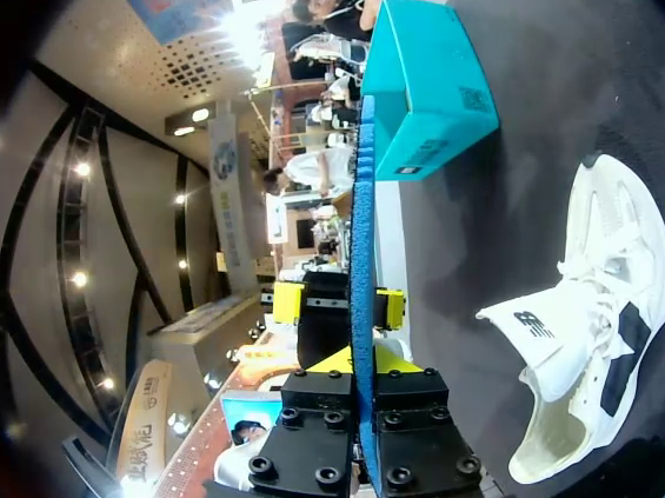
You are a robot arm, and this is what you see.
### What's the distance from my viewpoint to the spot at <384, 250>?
The depth is 131.3 cm.

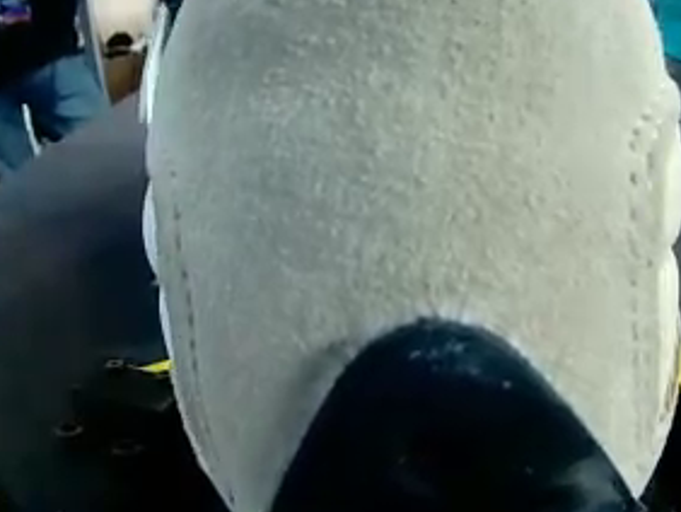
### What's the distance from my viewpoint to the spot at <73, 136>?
The depth is 44.6 cm.

